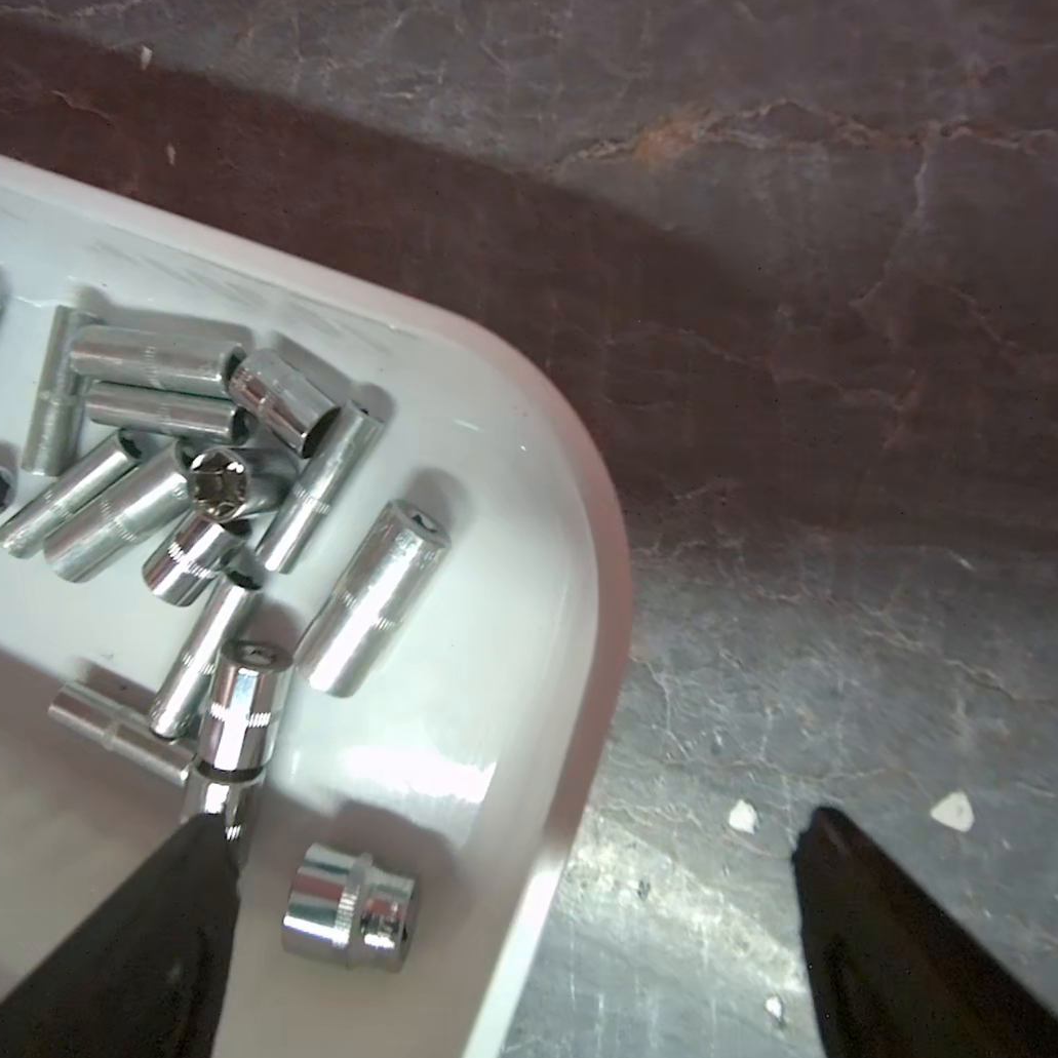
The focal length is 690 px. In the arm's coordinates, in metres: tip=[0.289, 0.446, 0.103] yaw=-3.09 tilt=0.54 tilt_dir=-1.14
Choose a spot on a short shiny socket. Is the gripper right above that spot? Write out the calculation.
Short shiny socket: pixel (274, 390)
Spot straight below the gripper: (580, 685)
Error right in the picture ≈ -0.084 m
Error up in the picture ≈ 0.072 m
Picture right, in the arm's axes = (cos(yaw), sin(yaw)) = (cos(-3.09), sin(-3.09)) = (-0.999, -0.052)
Picture up, in the arm's axes = (-sin(yaw), cos(yaw)) = (0.052, -0.999)
Move = error right × picture right + error up × picture up = -0.084 × (-0.999, -0.052) + 0.072 × (0.052, -0.999) = (0.088, -0.068) m
Goal = tip + move = (0.289, 0.446) + (0.088, -0.068) = (0.377, 0.378) m
Length of the move = √(0.088² + (-0.068)²) = 0.111 m
Lined up (within 0.02 m)? 0.111 ≥ 0.02, so no
